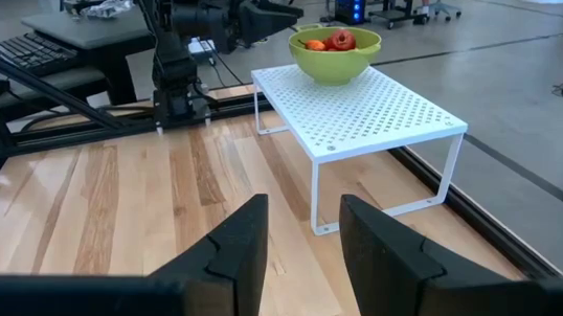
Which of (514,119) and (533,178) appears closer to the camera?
(533,178)

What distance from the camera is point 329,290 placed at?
1.338ft

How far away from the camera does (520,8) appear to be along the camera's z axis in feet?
17.50

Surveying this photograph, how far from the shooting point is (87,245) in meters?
0.47

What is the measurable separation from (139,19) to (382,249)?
1.18 metres

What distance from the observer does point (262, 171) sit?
0.61m

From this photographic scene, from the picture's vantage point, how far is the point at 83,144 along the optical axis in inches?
27.82

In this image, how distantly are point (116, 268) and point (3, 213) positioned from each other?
0.26m

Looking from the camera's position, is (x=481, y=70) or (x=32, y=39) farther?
(x=481, y=70)

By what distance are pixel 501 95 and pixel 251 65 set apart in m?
2.33

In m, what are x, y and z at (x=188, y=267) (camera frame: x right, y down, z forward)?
(-0.017, 0.019, 0.060)

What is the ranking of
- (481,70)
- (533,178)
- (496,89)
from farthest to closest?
(481,70)
(496,89)
(533,178)

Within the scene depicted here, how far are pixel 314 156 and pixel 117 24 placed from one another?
88.5 cm

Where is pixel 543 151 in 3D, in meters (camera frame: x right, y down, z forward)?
(1.746, -0.046, 2.274)

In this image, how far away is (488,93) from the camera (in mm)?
3026

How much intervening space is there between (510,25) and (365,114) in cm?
564.3

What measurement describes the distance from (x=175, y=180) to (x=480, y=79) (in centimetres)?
352.9

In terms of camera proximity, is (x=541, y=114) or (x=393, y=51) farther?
(x=393, y=51)

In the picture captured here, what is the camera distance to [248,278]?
7.0cm

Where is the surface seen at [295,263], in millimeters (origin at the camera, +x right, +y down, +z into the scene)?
(18, 136, 442)

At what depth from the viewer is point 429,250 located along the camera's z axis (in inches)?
2.72

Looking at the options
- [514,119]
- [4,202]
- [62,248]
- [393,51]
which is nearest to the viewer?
[62,248]

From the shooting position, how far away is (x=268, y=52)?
148.60 inches
